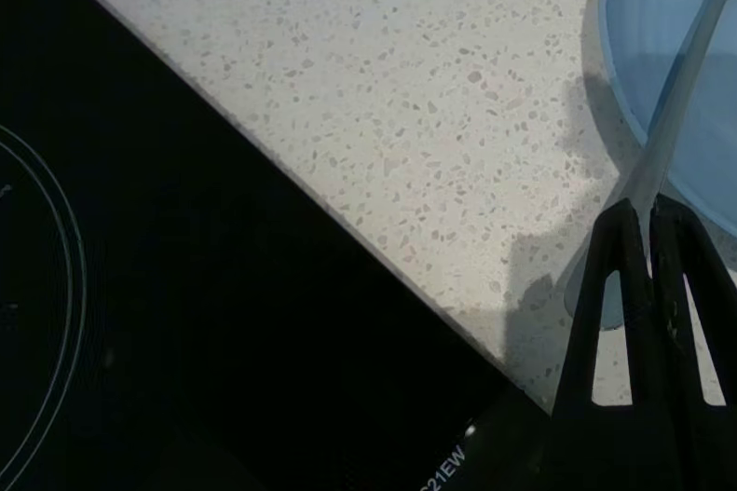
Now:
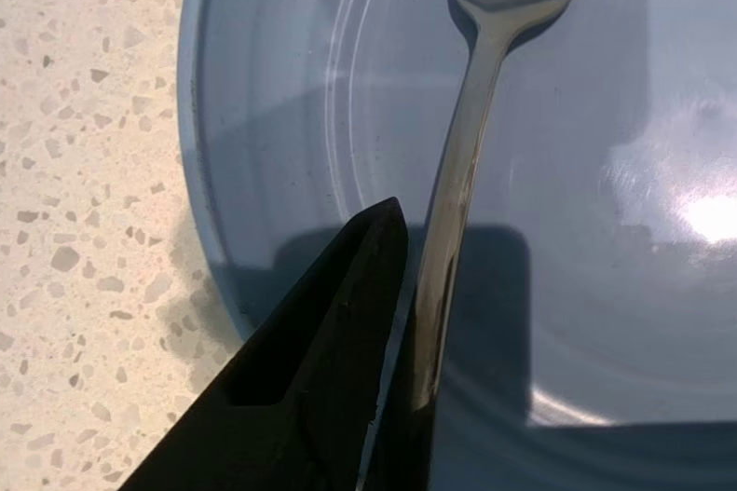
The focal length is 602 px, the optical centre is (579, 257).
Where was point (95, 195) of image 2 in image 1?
[499, 47]
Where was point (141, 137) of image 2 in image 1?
[530, 27]
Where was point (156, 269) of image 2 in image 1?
[516, 94]
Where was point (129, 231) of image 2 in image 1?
[510, 71]
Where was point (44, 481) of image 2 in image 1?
[429, 182]
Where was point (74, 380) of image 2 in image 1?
[459, 137]
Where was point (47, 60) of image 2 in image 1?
out of view
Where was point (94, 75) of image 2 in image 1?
out of view
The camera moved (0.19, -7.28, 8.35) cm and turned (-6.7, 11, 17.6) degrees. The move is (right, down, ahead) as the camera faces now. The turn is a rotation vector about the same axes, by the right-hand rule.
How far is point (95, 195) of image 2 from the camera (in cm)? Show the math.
In image 1: (499, 47)
Lens distortion: small
With the camera's turn undone = (499, 47) rotated by (6.7, -11, -17.6) degrees = (292, 8)
Shift in x = 292 − 95 = 197 px
Pixels from centre = 292 − 579 = -287 px
Depth = (focal length × move right − pixels from centre × move ahead) / shift = (602 × 0.19 − (-287) × 8.35) / 197 = (114.38 − (-2396.45)) / 197 = 2510.83 / 197 = 12.7 cm
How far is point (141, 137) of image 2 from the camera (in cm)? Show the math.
In image 1: (530, 27)
Lens distortion: small
With the camera's turn undone = (530, 27) rotated by (6.7, -11, -17.6) degrees = (319, -23)
Shift in x = 319 − 141 = 178 px
Pixels from centre = 319 − 579 = -260 px
Depth = (focal length × move right − pixels from centre × move ahead) / shift = (602 × 0.19 − (-260) × 8.35) / 178 = (114.38 − (-2171)) / 178 = 2285.38 / 178 = 12.8 cm
